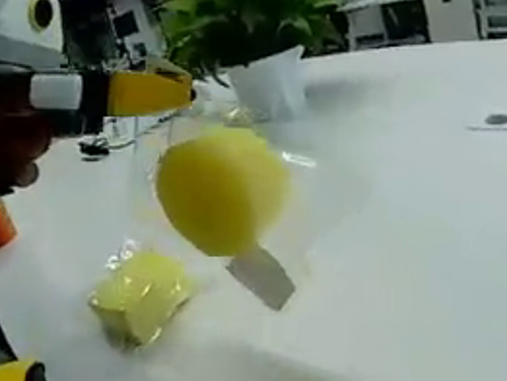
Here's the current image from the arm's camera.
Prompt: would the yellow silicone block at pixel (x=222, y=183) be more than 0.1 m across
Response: No.

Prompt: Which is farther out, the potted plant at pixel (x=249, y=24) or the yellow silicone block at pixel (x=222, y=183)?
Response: potted plant

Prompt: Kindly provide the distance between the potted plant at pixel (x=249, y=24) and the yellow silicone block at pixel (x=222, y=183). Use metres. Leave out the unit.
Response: 0.545

